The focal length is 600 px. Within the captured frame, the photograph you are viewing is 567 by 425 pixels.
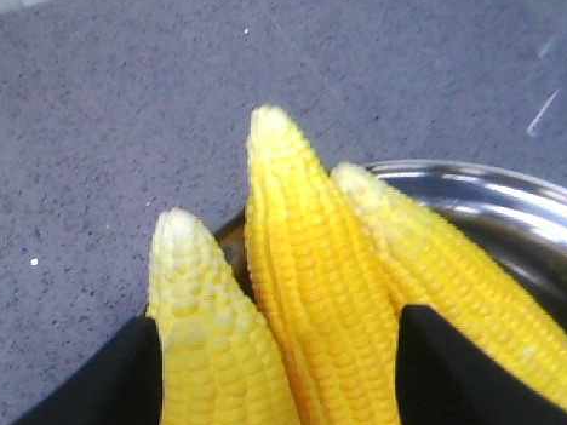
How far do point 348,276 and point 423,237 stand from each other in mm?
35

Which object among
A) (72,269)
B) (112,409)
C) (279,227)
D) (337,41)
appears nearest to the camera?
(112,409)

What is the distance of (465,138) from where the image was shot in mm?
421

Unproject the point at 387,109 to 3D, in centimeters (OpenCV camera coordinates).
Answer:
(7.4, -7.3, 42.9)

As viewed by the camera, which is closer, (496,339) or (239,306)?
(239,306)

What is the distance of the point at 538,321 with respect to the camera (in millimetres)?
218

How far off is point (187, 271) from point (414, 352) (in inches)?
3.22

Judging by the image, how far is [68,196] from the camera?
0.368 metres

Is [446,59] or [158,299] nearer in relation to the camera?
[158,299]

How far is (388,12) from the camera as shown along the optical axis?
481 millimetres

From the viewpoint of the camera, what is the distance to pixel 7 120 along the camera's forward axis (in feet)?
1.286

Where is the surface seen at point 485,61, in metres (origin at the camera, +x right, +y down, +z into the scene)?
(0.154, -0.116, 0.462)

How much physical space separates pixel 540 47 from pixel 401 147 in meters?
0.160

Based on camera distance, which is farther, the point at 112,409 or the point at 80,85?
the point at 80,85

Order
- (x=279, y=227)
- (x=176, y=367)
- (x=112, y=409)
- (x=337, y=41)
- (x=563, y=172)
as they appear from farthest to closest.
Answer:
1. (x=337, y=41)
2. (x=563, y=172)
3. (x=279, y=227)
4. (x=176, y=367)
5. (x=112, y=409)

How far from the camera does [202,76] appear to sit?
0.427 m

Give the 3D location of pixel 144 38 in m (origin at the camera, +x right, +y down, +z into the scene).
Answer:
(-0.102, -0.129, 0.441)

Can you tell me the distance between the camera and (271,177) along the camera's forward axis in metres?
0.194

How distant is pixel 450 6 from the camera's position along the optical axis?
0.491m

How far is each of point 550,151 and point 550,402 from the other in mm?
373

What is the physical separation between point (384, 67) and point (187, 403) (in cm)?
33.8

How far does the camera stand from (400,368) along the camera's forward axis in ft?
0.385
